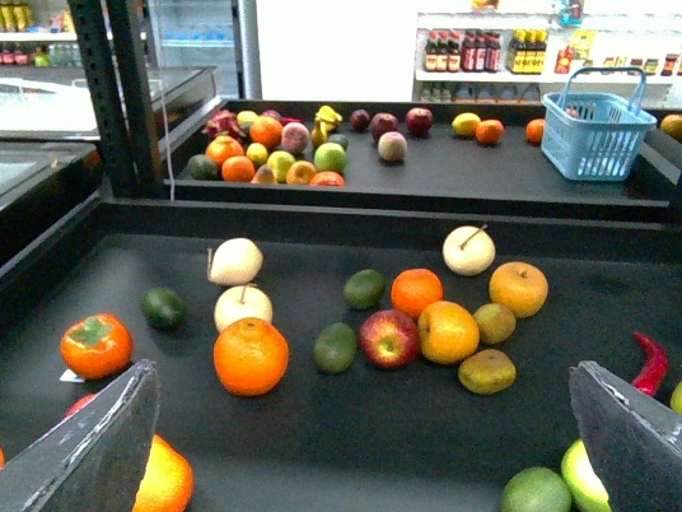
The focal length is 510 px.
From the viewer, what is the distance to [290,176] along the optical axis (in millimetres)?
1289

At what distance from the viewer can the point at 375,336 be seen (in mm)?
692

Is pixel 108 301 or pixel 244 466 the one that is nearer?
pixel 244 466

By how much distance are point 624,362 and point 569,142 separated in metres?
0.790

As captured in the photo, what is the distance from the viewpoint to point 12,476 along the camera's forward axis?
0.066 m

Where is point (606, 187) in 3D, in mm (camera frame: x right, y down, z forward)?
(679, -174, 1326)

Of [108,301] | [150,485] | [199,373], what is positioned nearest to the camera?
[150,485]

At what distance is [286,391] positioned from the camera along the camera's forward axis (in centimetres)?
67.1

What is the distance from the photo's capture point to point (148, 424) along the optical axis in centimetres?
9.3

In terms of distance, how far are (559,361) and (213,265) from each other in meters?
0.568

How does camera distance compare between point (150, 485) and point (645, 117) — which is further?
point (645, 117)

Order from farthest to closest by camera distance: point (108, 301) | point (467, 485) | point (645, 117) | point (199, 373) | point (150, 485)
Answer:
point (645, 117), point (108, 301), point (199, 373), point (467, 485), point (150, 485)

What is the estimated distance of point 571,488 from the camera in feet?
1.690

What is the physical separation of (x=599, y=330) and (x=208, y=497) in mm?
624

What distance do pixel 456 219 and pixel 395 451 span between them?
527 millimetres

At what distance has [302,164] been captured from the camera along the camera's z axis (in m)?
1.285

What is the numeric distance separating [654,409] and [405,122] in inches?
70.65

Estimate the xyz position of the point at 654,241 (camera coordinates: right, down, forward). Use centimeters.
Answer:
(58.8, -2.7, 97.0)

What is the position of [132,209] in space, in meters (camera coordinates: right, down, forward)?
(-0.427, -0.095, 1.022)

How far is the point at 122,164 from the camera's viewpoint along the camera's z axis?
38.91 inches

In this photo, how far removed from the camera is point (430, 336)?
70.9cm

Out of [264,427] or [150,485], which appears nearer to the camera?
[150,485]

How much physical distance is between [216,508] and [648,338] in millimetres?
649
